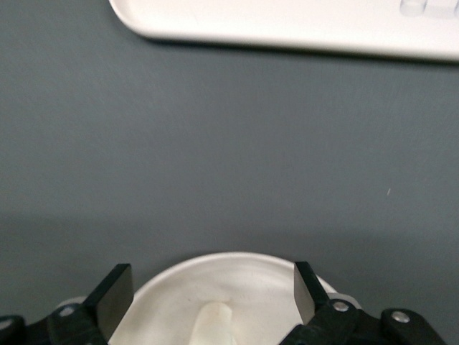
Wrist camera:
The approach depth from the fingertips to the tray @ <287, 21> is about 60 millimeters.
In the photo, the plate @ <251, 288> is found to the right of the gripper.
The fingertips would draw even with the small white bun @ <216, 324> after a forward move of 42 millimeters.
